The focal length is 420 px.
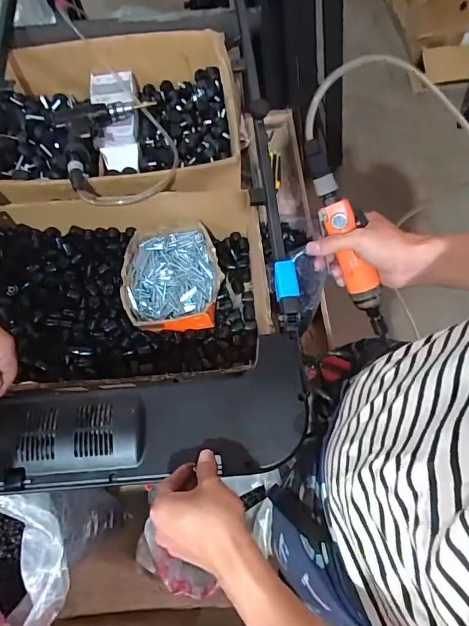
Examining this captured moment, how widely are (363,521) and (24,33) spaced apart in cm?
108.5

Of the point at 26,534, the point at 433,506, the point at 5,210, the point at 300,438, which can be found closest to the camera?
the point at 433,506

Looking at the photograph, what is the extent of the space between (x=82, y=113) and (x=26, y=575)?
2.572 ft

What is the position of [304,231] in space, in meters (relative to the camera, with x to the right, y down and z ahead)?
(0.151, -0.178, 0.919)

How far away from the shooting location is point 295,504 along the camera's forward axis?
543mm

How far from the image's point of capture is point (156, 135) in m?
0.91

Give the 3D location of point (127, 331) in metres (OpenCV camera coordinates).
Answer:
(-0.186, 0.032, 0.725)

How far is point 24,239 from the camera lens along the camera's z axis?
0.75 meters

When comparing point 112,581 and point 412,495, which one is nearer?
point 412,495

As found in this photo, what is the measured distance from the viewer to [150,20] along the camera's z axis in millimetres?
897

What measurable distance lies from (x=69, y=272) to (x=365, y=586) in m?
0.64

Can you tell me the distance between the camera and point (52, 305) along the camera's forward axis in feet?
2.40

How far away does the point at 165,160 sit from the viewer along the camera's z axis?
837 mm

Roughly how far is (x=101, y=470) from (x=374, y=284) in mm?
398

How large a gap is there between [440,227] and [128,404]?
5.845ft

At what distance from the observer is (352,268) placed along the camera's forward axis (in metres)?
0.52

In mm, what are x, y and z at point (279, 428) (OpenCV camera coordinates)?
(54, 141, 521)

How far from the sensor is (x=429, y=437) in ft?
0.97

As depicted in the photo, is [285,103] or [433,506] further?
[285,103]

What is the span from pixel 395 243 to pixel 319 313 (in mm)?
467

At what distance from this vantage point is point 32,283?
0.73 m

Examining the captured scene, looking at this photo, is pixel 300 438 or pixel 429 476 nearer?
pixel 429 476

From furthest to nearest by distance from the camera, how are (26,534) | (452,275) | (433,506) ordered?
(26,534) > (452,275) > (433,506)
